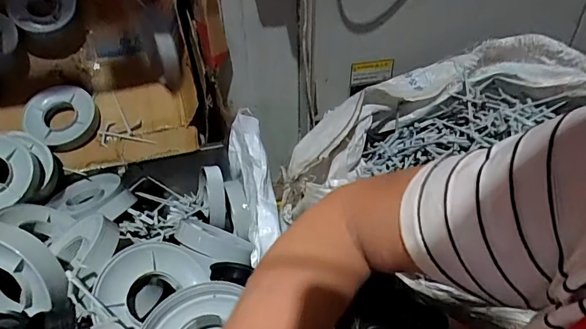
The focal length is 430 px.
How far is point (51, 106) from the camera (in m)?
0.997
